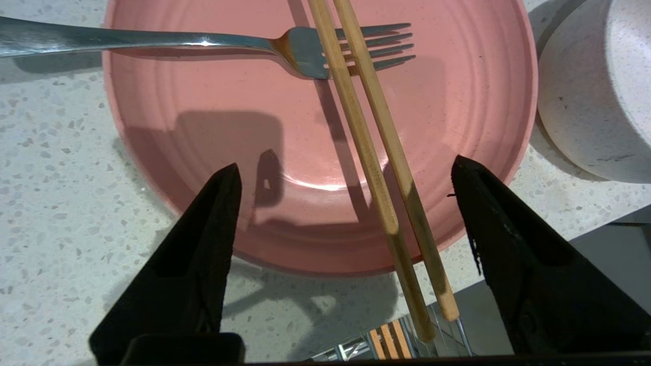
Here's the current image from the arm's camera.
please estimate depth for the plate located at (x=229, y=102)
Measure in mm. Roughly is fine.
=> 168 mm
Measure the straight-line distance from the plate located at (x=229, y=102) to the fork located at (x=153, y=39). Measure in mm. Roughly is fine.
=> 42 mm
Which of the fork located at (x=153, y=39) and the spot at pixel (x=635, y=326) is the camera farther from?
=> the fork located at (x=153, y=39)
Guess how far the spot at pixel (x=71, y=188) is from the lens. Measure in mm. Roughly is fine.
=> 169 mm
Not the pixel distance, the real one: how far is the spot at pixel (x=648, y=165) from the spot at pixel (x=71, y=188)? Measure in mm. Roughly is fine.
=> 283 mm
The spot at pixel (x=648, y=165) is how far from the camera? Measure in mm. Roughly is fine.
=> 153 mm
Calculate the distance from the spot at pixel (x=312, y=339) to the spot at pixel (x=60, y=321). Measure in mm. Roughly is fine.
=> 126 mm
